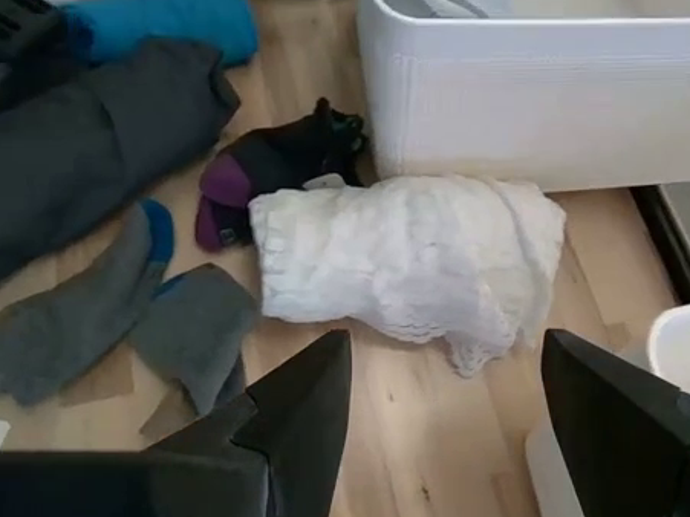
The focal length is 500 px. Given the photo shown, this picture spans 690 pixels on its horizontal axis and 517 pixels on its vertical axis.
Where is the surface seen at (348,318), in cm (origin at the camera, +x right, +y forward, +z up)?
(0.4, 40.5, -4.9)

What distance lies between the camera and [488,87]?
293mm

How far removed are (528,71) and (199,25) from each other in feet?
0.953

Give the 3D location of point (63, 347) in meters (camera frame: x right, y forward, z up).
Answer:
(-0.185, 0.349, -0.059)

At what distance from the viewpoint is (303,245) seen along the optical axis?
0.341 meters

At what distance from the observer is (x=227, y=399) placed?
363 millimetres

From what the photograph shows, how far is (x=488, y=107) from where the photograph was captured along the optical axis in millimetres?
311

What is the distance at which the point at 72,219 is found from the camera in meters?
0.369

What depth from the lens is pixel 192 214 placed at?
426 mm

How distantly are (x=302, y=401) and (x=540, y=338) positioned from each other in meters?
0.386

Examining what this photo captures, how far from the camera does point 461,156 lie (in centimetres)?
36.7

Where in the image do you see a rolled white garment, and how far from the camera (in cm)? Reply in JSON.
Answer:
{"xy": [407, 262], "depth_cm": 34.4}

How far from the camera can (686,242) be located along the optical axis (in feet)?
1.502

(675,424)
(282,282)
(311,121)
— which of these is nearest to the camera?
(675,424)

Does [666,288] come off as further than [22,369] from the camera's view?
Yes

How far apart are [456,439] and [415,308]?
111 mm

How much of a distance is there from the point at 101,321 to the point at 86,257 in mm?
69

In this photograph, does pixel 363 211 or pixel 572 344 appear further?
pixel 363 211
